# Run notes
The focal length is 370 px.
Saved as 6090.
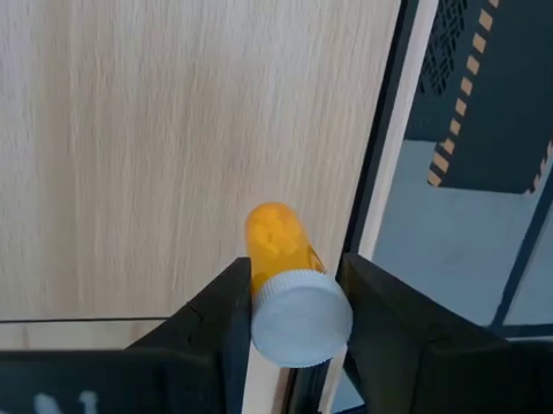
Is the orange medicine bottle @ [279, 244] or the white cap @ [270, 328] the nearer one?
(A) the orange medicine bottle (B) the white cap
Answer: (B)
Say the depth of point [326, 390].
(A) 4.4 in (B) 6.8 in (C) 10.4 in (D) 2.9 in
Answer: (C)
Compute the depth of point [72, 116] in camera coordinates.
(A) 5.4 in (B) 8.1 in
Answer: (A)
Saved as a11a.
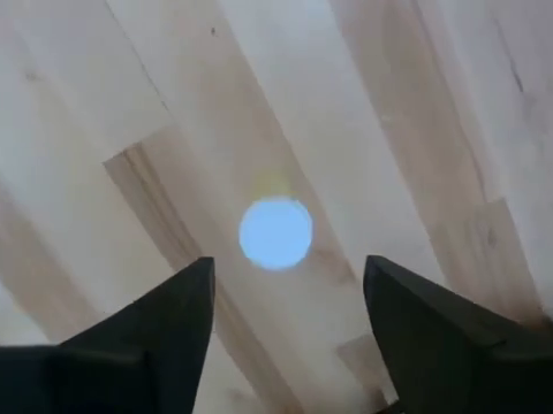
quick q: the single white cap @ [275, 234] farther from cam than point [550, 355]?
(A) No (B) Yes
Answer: (B)
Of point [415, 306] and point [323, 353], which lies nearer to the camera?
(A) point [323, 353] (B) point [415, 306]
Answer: (B)
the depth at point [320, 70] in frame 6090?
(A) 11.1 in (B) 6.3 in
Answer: (B)
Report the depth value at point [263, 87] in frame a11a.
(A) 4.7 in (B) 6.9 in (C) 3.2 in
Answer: (B)
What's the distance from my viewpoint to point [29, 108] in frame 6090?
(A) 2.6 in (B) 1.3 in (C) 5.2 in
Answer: (C)
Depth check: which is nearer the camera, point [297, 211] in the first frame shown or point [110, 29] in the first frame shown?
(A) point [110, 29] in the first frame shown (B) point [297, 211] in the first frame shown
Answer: (A)
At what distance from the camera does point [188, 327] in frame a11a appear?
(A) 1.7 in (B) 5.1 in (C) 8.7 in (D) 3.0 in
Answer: (D)
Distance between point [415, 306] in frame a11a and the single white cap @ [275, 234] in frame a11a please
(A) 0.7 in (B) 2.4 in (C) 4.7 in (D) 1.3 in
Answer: (B)
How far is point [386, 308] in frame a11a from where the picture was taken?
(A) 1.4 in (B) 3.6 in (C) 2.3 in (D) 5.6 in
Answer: (B)
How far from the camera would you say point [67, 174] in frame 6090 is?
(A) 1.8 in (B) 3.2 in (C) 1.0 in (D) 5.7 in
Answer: (D)
